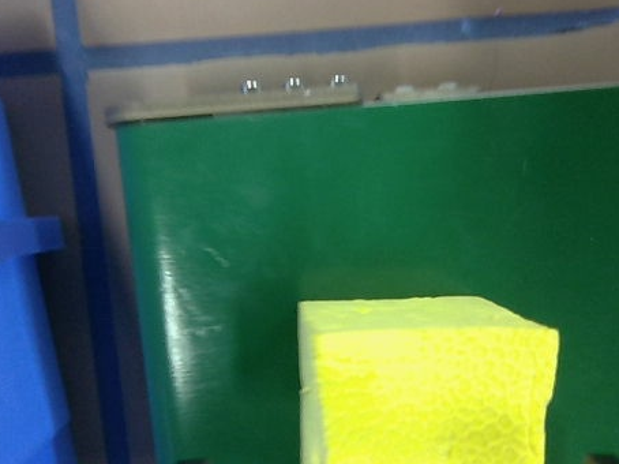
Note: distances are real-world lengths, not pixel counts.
<question>How far apart, point to point, are pixel x=522, y=221 and pixel x=589, y=148?</question>
<answer>0.036 m.</answer>
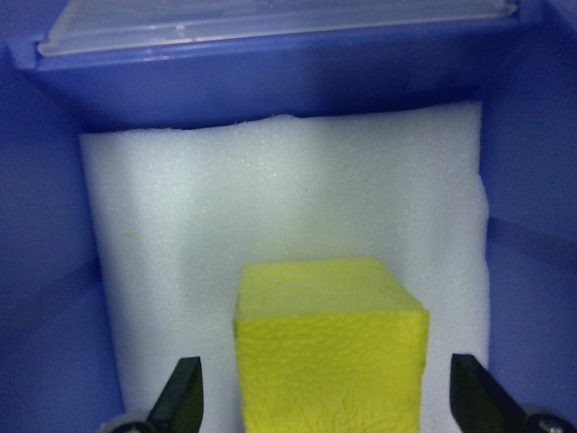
<question>How far apart, point to point, are pixel x=387, y=158 and pixel x=158, y=228?</question>
<answer>0.110 m.</answer>
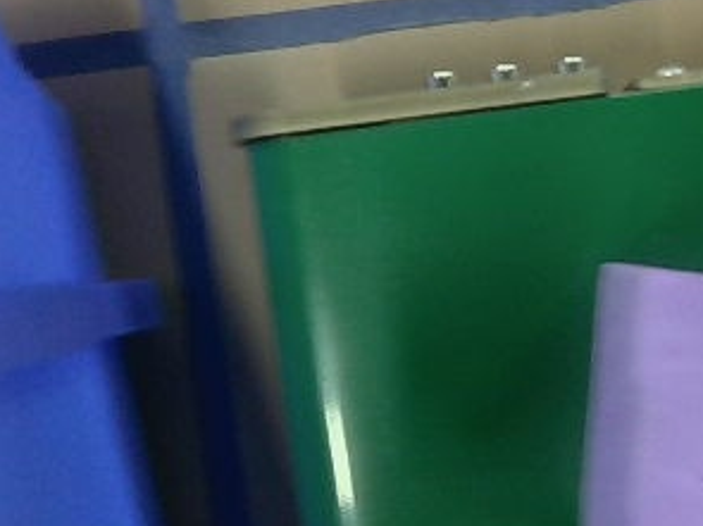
<question>How far apart, point to point, are pixel x=604, y=362 and pixel x=542, y=196?</question>
<answer>0.041 m.</answer>
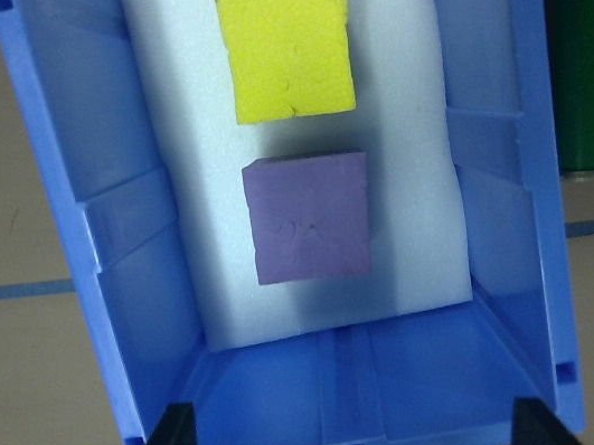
<question>How far apart, point to point, are pixel x=220, y=87 and pixel x=137, y=102?</question>
<answer>0.045 m.</answer>
